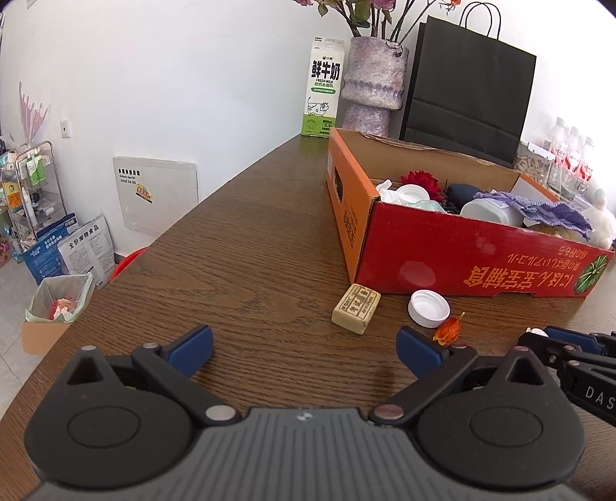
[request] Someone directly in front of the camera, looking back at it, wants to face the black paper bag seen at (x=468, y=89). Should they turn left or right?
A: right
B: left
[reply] B
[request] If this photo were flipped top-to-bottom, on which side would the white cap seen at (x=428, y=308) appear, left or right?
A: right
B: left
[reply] A
